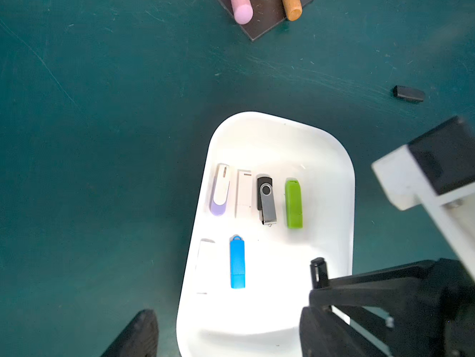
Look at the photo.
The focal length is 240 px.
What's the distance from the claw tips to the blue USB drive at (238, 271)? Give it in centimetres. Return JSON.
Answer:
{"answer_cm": 19.2}
